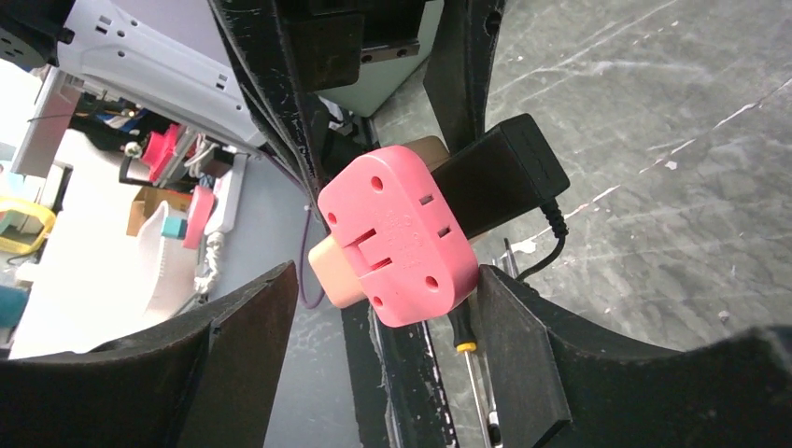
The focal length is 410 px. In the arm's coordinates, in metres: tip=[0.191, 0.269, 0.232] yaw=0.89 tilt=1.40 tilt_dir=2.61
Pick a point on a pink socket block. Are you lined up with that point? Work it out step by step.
Pink socket block: pixel (394, 228)
Going straight down, the gripper lands at: (398, 276)
Gap right in the picture ~ 0.008 m
Gap up in the picture ~ 0.014 m
Picture right, in the arm's axes = (cos(yaw), sin(yaw)) = (cos(0.89), sin(0.89)) = (0.629, 0.777)
Picture up, in the arm's axes = (-sin(yaw), cos(yaw)) = (-0.777, 0.629)
Move = gap right * picture right + gap up * picture up = 0.008 * (0.629, 0.777) + 0.014 * (-0.777, 0.629) = (-0.006, 0.015) m
Goal = tip + move = (0.191, 0.269) + (-0.006, 0.015) = (0.185, 0.284) m
Length of the move = sqrt((-0.006)**2 + 0.015**2) = 0.016 m
Lined up (within 0.02 m)? 0.016 < 0.02, so yes
